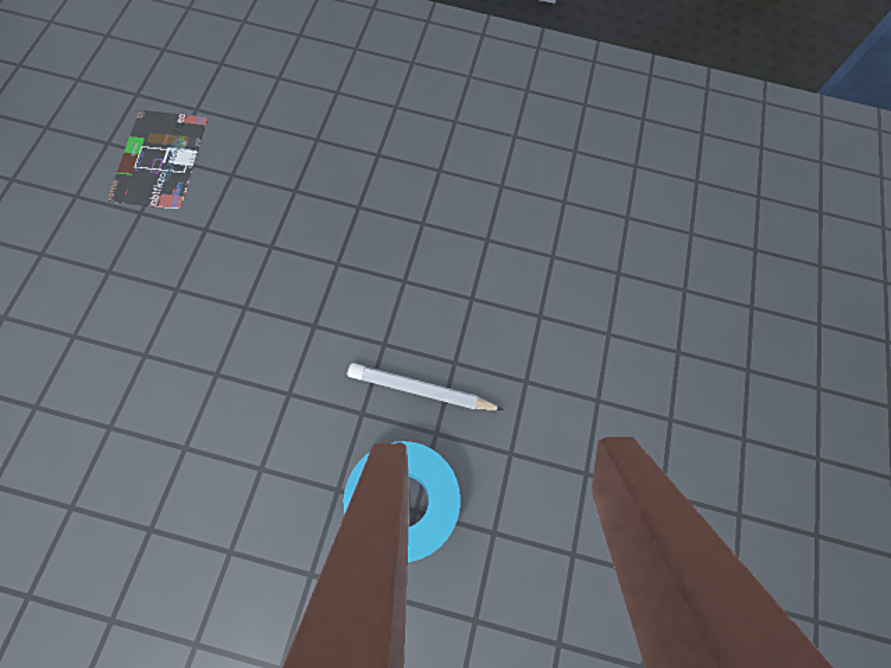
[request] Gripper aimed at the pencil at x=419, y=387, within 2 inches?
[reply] no
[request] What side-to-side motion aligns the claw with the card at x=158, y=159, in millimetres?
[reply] 221 millimetres left
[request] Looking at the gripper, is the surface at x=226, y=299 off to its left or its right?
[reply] left
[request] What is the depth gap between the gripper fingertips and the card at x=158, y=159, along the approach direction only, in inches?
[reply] 14.8 inches
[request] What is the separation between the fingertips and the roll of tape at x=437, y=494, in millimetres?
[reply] 256 millimetres
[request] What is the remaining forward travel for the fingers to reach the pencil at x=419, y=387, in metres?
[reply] 0.240 metres
